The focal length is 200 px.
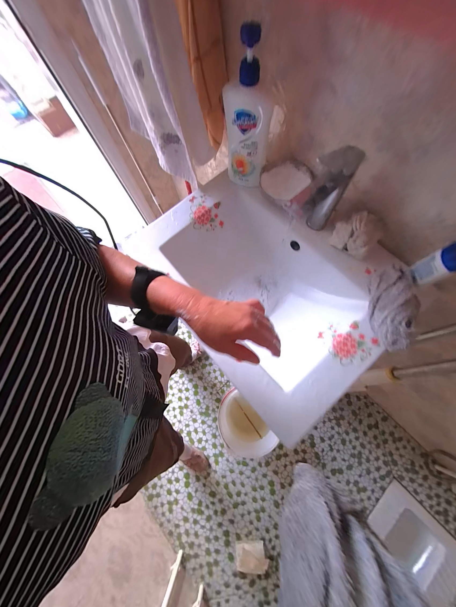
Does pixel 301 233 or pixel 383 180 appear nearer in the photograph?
pixel 383 180

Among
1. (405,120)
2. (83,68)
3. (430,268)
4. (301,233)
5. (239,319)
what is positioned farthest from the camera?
(83,68)

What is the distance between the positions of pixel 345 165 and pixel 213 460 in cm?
130.6

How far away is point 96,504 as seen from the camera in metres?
0.164

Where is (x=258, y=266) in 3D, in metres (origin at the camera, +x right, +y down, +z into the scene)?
(0.094, -0.112, 0.611)

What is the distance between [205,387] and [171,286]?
1035 mm

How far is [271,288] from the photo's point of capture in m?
0.607

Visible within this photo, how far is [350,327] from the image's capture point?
16.89 inches

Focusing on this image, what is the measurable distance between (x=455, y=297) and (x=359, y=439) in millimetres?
964

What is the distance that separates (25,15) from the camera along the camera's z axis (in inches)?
21.17

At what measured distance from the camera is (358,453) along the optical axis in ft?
3.334

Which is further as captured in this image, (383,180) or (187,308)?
(383,180)

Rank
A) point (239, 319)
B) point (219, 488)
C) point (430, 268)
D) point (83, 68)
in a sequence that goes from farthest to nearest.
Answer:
point (219, 488)
point (83, 68)
point (430, 268)
point (239, 319)

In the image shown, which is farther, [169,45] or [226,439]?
[226,439]

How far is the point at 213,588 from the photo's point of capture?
3.019ft

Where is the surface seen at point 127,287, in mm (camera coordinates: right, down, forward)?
(-144, -23, 290)

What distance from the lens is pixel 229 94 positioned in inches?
15.06

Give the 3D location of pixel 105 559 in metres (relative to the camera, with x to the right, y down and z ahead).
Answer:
(-0.423, 0.889, 0.697)

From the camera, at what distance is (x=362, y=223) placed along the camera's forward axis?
16.91 inches

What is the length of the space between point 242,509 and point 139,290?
1.269 metres

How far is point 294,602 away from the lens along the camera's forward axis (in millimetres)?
124

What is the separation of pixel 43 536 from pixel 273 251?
23.08 inches

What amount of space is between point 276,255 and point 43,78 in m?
2.240
